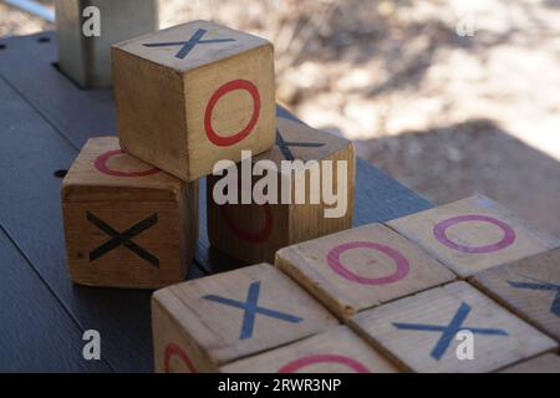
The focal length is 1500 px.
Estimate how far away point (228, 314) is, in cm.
84.7
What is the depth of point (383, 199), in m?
1.114
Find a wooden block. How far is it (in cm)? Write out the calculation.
Location: (441, 328)
Endpoints: (351, 323), (555, 343)
Span in pixels = sqrt((555 - 351)^2 + (343 - 323)^2) = 205 px
Actual span ≈ 11.5 cm
Depth = focal length * actual span / span in pixels = 1500 * 11.5 / 205 = 84.1 cm
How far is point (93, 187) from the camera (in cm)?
95.7
